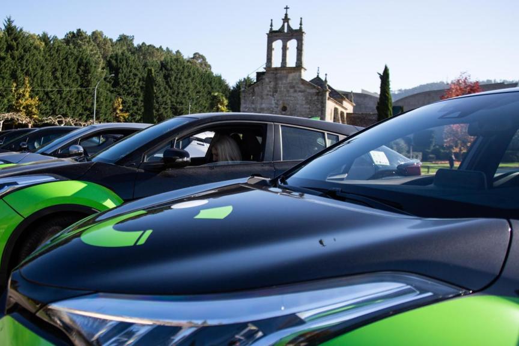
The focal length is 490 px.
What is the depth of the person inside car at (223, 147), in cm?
474.6
